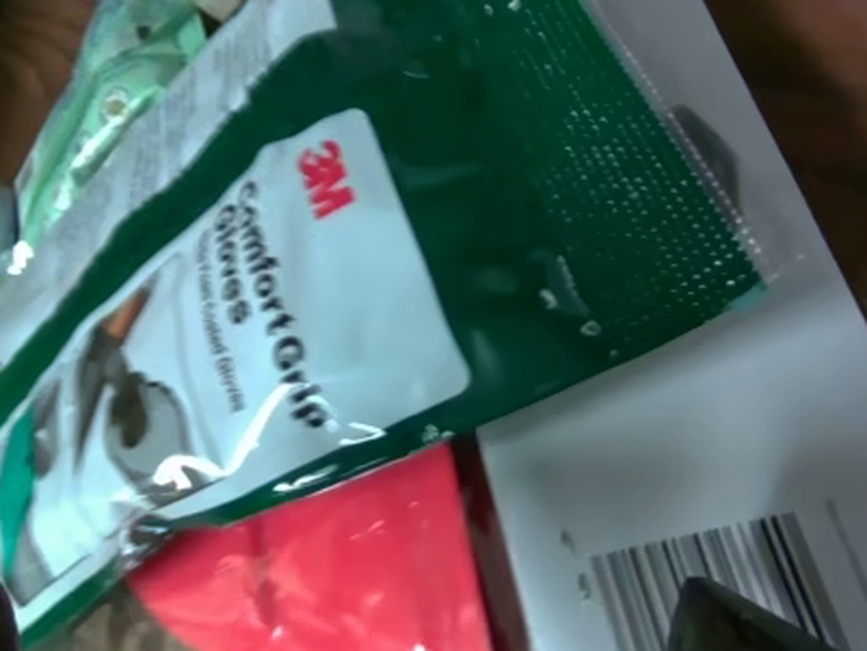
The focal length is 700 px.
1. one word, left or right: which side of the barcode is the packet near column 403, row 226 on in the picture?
left
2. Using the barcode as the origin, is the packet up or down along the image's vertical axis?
up
